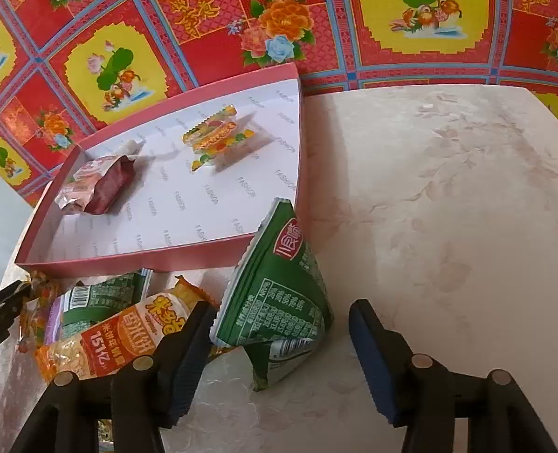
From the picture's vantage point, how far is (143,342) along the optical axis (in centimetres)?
10.9

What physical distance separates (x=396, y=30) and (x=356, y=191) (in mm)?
152

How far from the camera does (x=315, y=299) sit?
102 mm

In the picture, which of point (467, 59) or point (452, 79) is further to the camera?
point (452, 79)

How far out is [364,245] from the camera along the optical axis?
0.471ft

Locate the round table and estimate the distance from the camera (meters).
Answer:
(470, 200), 0.137 meters

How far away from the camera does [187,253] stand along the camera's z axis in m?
0.144

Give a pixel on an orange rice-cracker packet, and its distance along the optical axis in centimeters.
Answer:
(120,340), 10.7 centimeters

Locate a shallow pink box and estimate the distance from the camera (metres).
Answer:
(144, 263), 0.158 metres

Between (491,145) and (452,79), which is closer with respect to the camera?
(491,145)

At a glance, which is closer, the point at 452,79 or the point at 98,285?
the point at 98,285

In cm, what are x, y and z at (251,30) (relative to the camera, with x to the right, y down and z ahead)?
(-2.4, -16.4, 19.7)

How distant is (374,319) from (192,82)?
0.832ft

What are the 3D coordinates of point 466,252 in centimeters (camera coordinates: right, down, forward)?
(9.5, 1.3, 12.3)

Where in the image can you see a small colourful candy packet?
[216,137]

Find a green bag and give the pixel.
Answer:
(279, 284)

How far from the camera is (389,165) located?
0.552ft

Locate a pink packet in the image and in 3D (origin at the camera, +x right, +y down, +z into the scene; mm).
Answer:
[102,186], at (-149, -35, 208)

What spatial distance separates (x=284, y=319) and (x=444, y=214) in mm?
106

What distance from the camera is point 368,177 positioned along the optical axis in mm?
168

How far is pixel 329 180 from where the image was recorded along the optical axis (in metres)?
0.176

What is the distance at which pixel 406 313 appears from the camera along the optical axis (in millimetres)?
118

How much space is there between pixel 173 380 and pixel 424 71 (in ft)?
0.932
